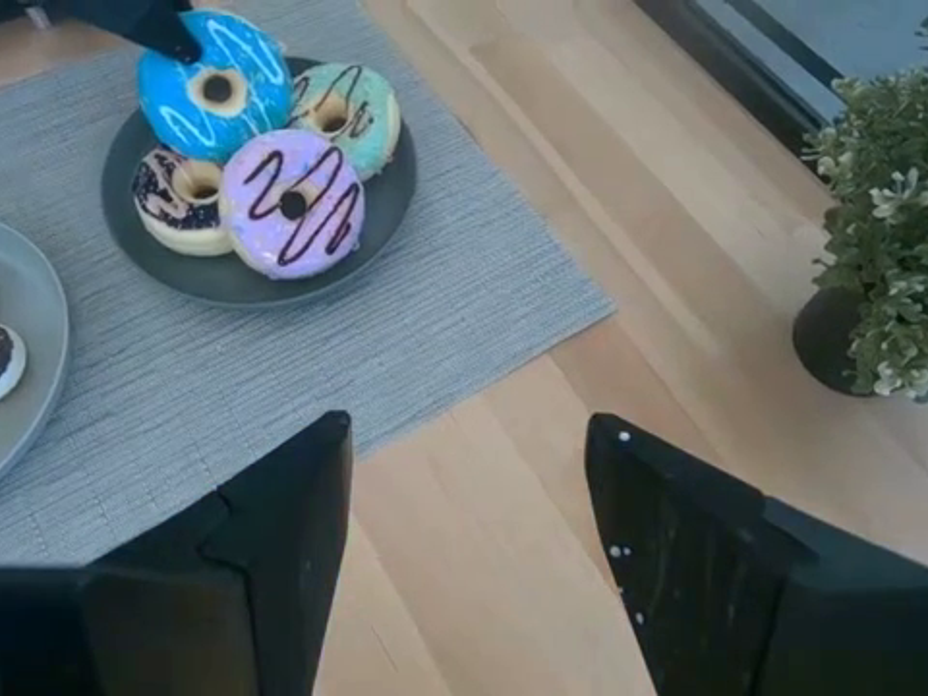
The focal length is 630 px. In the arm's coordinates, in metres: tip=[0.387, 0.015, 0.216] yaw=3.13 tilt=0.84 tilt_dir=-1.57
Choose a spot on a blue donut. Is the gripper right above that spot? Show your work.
Blue donut: at (217, 99)
Spot straight below the gripper: (444, 590)
Offset right in the picture ≈ -0.129 m
Offset up in the picture ≈ 0.253 m
Picture right, in the arm's axes = (cos(yaw), sin(yaw)) = (cos(3.13), sin(3.13)) = (-1.000, 0.012)
Picture up, in the arm's axes = (-sin(yaw), cos(yaw)) = (-0.012, -1.000)
Move = offset right × picture right + offset up × picture up = -0.129 × (-1.000, 0.012) + 0.253 × (-0.012, -1.000) = (0.126, -0.255) m
Target = tip + move = (0.387, 0.015) + (0.126, -0.255) = (0.513, -0.240) m
Distance to move = √(0.126² + (-0.255)²) = 0.284 m
Lined up (within 0.02 m)? 0.284 ≥ 0.02, so no
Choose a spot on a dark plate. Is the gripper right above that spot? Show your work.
Dark plate: at (213, 279)
Spot straight below the gripper: (444, 590)
Offset right in the picture ≈ -0.134 m
Offset up in the picture ≈ 0.167 m
Picture right, in the arm's axes = (cos(yaw), sin(yaw)) = (cos(3.13), sin(3.13)) = (-1.000, 0.012)
Picture up, in the arm's axes = (-sin(yaw), cos(yaw)) = (-0.012, -1.000)
Move = offset right × picture right + offset up × picture up = -0.134 × (-1.000, 0.012) + 0.167 × (-0.012, -1.000) = (0.132, -0.169) m
Target = tip + move = (0.387, 0.015) + (0.132, -0.169) = (0.519, -0.154) m
Distance to move = √(0.132² + (-0.169)²) = 0.214 m
Lined up (within 0.02 m)? 0.214 ≥ 0.02, so no
